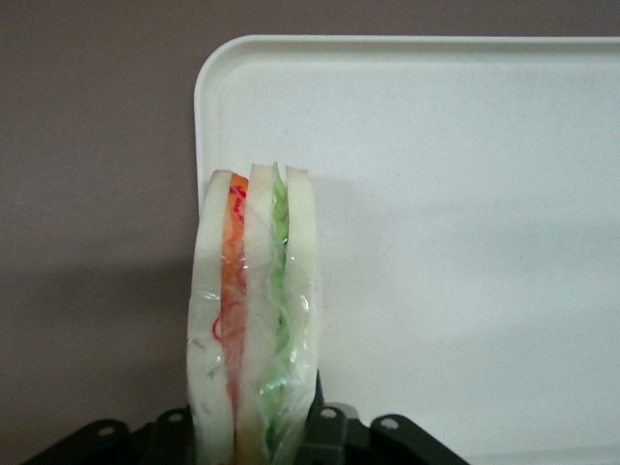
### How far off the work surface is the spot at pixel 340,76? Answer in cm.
roughly 0.0 cm

